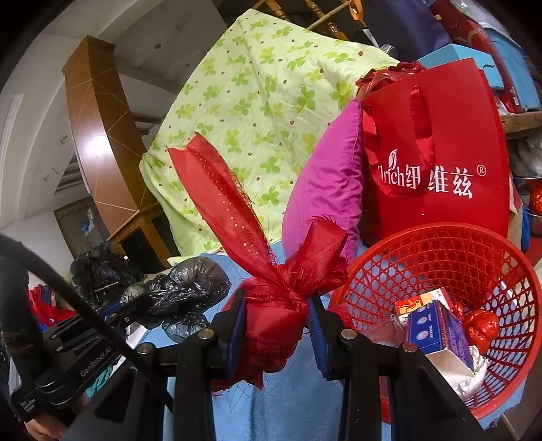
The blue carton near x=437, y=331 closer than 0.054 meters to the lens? No
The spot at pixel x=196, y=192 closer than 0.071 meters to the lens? No
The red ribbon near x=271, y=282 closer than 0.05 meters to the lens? No
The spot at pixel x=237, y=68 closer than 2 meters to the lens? Yes
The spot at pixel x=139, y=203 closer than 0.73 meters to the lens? No
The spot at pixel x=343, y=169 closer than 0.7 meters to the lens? Yes
